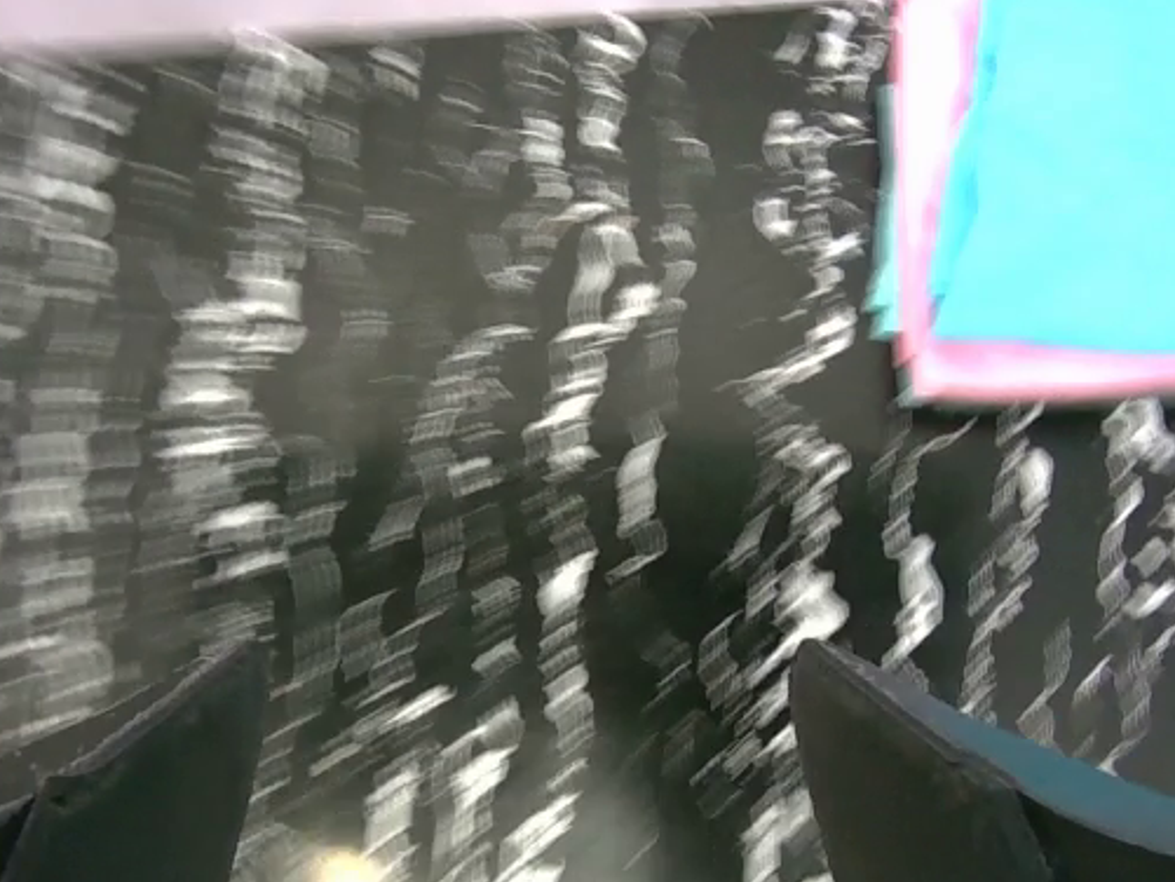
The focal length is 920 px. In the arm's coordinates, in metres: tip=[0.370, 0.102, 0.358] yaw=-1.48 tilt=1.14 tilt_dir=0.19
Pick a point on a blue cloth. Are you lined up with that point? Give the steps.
Blue cloth: pixel (1124, 221)
Spot straight below the gripper: (676, 744)
Error right in the picture ≈ 0.218 m
Error up in the picture ≈ 0.223 m
Picture right, in the arm's axes = (cos(yaw), sin(yaw)) = (cos(-1.48), sin(-1.48)) = (0.091, -0.996)
Picture up, in the arm's axes = (-sin(yaw), cos(yaw)) = (0.996, 0.091)
Move = error right × picture right + error up × picture up = 0.218 × (0.091, -0.996) + 0.223 × (0.996, 0.091) = (0.242, -0.197) m
Goal = tip + move = (0.370, 0.102) + (0.242, -0.197) = (0.612, -0.095) m
Length of the move = √(0.242² + (-0.197)²) = 0.312 m
Lined up (within 0.02 m)? 0.312 ≥ 0.02, so no
